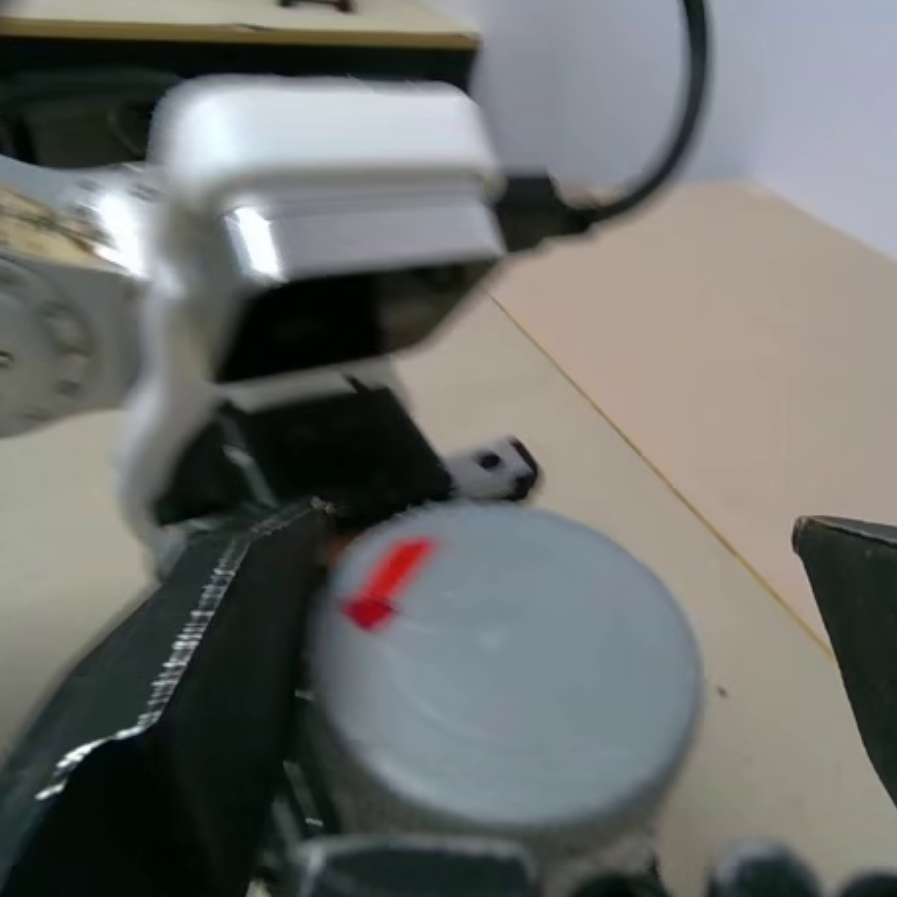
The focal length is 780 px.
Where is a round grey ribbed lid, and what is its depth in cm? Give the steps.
Position in the image: (518, 697)
Edges: (311, 652), (699, 687)
Span in the image = √((699 − 311)² + (687 − 652)²) = 390 px
Actual span ≈ 4.3 cm
Depth = focal length × actual span ÷ span in the image = 780 × 4.3 ÷ 390 = 8.6 cm
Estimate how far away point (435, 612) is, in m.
0.090
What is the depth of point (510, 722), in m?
0.079
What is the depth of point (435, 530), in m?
0.102
